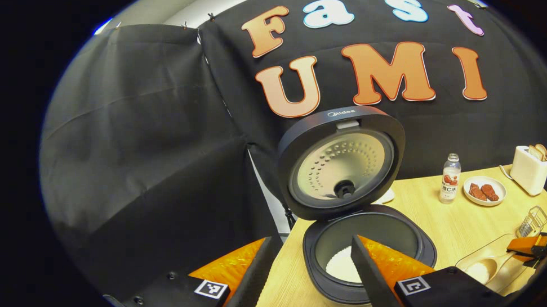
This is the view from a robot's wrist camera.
Q: How far do you reckon the rice cooker at pixel x=339, y=238 is from the point at x=188, y=263? A rough figure will do. Don't use digits.
A: Sixty-four centimetres.
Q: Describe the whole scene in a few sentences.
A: A dark rice cooker stands open on a light wooden table, with a bottle, a plate of food and a white toaster to its right. Behind the table hangs a black cloth decorated with large colourful letters. Two gripper fingers with orange parts reach in from the bottom of the view.
Q: Is the rice cooker at pixel x=339, y=238 less than 20 centimetres out from the lens?
A: No.
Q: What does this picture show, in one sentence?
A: It shows a wide-angle view from a gripper facing an open kitchen appliance on a table, in front of a black cloth with big letters on it.
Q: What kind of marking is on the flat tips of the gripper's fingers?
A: Each has a small black-and-white square marker, like a printed code.
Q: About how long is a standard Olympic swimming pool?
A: 50 metres
